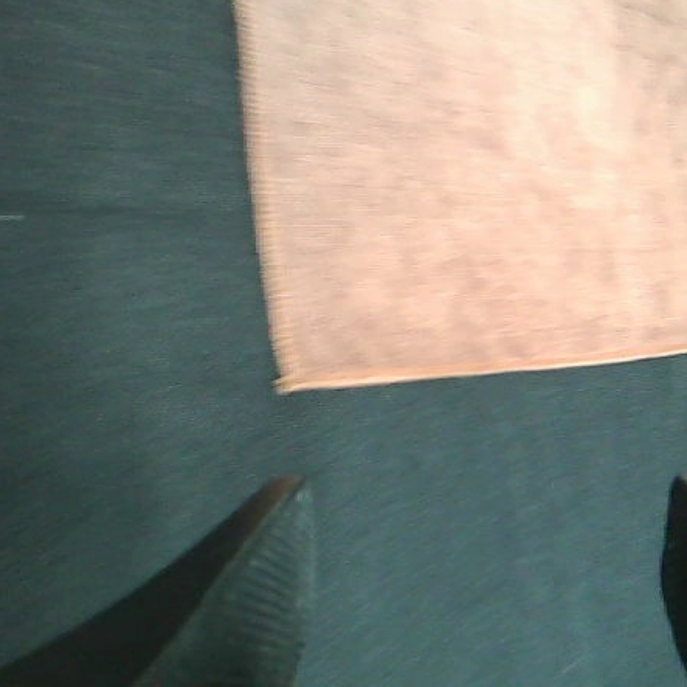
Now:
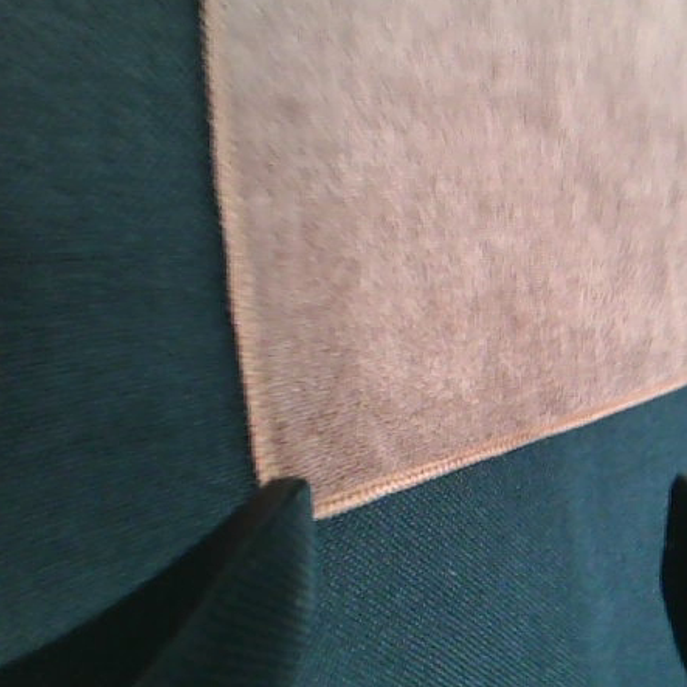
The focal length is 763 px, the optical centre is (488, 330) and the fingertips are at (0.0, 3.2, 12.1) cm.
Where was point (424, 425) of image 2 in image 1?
[402, 342]
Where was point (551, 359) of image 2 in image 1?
[509, 315]
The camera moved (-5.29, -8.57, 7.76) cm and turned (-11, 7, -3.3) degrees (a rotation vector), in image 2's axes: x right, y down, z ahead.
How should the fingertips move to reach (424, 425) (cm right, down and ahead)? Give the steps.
In image 1: (402, 342)
Lens distortion: small
With the camera's turn undone = (402, 342) rotated by (11, -7, 3.3) degrees = (307, 185)
Parallax in y = 185 − 425 = -240 px
Pixels from centre = 185 − 330 = -145 px
Depth = (focal length × move down − pixels from centre × move ahead) ÷ parallax = (763 × (-8.57) − (-145) × 7.76) ÷ (-240) = (-6538.91 − (-1125.2)) ÷ (-240) = -5413.71 ÷ (-240) = 22.6 cm
Right of the camera = (x − centre x) × depth ÷ focal length = (424 − 488) × 22.6 ÷ 763 = -1.9 cm
Down from the camera = (y − centre y) × depth ÷ focal length = (425 − 330) × 22.6 ÷ 763 = 2.8 cm
Offset = (right, down, depth) − fingertips = (-1.9, 2.8, 22.6) − (0.0, 3.2, 12.1) = (-1.9, -0.4, 10.5) cm
If I closed now, would that point be between the fingertips? no
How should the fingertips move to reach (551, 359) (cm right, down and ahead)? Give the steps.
In image 1: (509, 315)
Lens distortion: small
With the camera's turn undone = (509, 315) rotated by (11, -7, 3.3) degrees = (420, 164)
Parallax in y = 164 − 359 = -195 px
Pixels from centre = 164 − 330 = -166 px
Depth = (focal length × move down − pixels from centre × move ahead) ÷ parallax = (763 × (-8.57) − (-166) × 7.76) ÷ (-195) = (-6538.91 − (-1288.16)) ÷ (-195) = -5250.75 ÷ (-195) = 26.9 cm
Right of the camera = (x − centre x) × depth ÷ focal length = (551 − 488) × 26.9 ÷ 763 = 2.2 cm
Down from the camera = (y − centre y) × depth ÷ focal length = (359 − 330) × 26.9 ÷ 763 = 1.0 cm
Offset = (right, down, depth) − fingertips = (2.2, 1.0, 26.9) − (0.0, 3.2, 12.1) = (2.2, -2.2, 14.8) cm
If I closed now, would that point be between the fingertips? no
